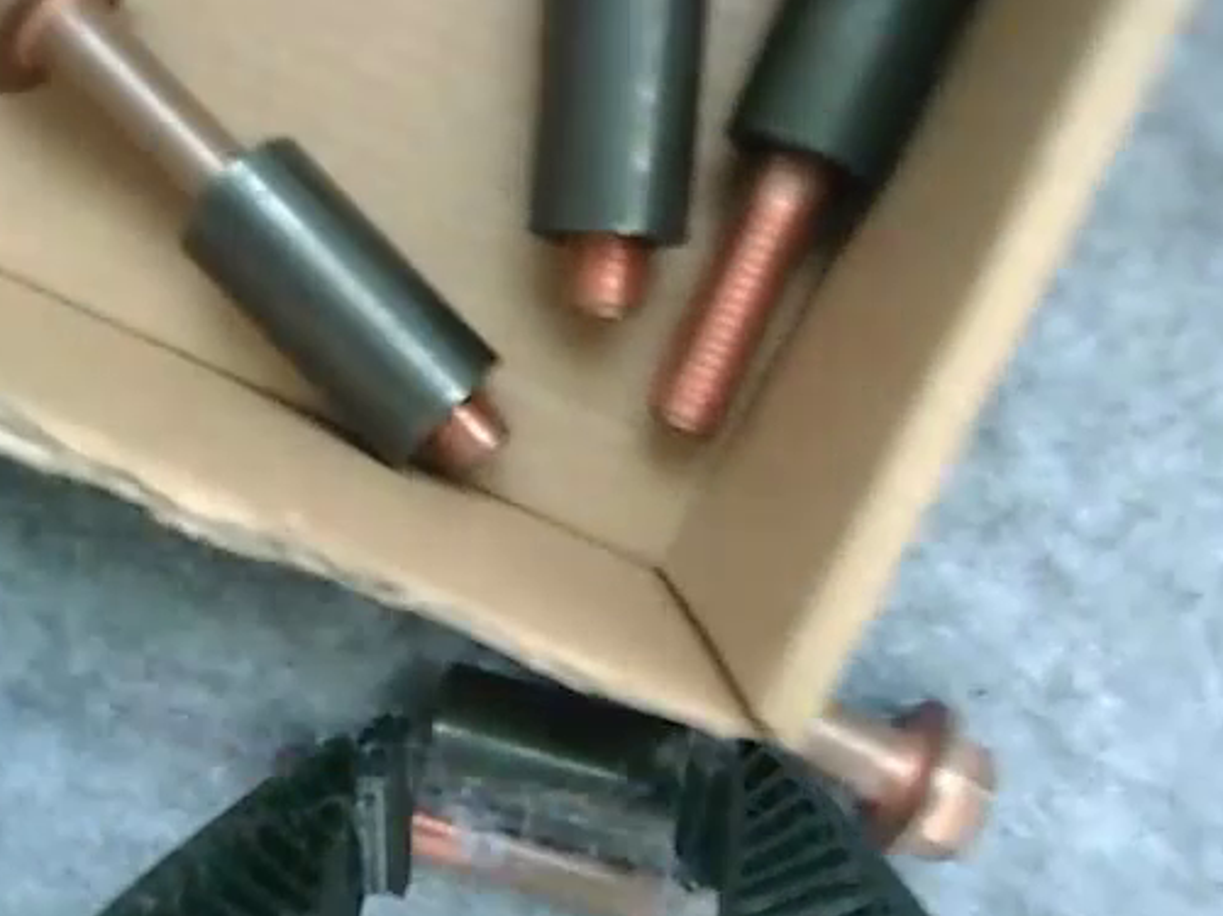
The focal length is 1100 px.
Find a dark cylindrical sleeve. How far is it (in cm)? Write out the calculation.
Position in the image: (279, 235)
Edge pixels: (222, 176), (445, 415)
Size in pixels = √((445 - 222)² + (415 - 176)²) = 327 px
Physical size ≈ 3.4 cm
Distance = focal length × physical size / size in pixels = 1100 × 3.4 / 327 = 11.4 cm
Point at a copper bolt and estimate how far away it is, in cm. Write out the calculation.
Position in the image: (789, 194)
Edge pixels: (677, 431), (806, 157)
Size in pixels = √((806 - 677)² + (431 - 157)²) = 303 px
Physical size ≈ 3.2 cm
Distance = focal length × physical size / size in pixels = 1100 × 3.2 / 303 = 11.6 cm
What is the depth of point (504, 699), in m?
0.13
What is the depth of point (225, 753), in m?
0.15
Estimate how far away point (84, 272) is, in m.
0.13
